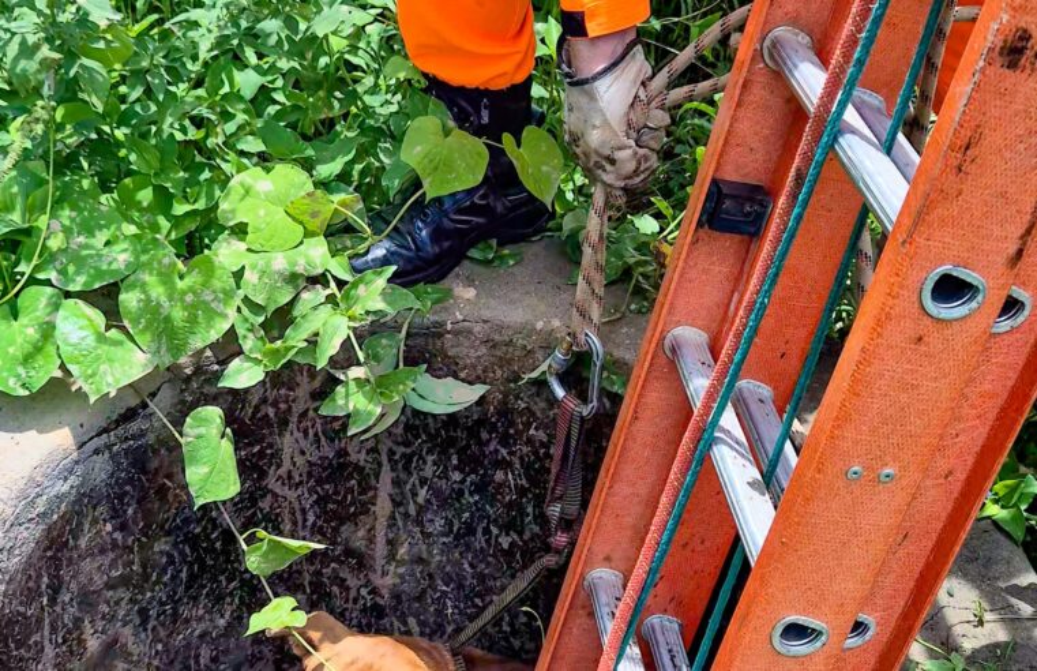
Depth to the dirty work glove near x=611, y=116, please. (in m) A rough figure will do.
1.8
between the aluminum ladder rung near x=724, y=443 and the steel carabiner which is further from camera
steel carabiner
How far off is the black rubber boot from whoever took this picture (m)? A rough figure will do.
2.1
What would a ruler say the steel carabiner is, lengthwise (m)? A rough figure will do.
0.1
